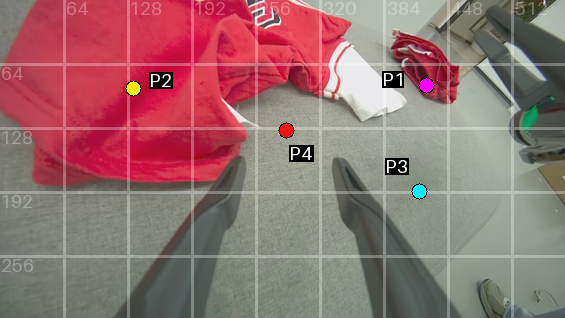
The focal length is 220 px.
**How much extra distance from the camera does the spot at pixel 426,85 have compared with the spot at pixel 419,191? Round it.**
Roughly 0.15 meters farther from the camera.

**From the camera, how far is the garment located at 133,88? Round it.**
0.12 meters or so.

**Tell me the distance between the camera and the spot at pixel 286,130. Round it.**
Approximately 0.19 meters.

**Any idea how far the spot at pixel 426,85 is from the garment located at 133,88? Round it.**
0.45 meters

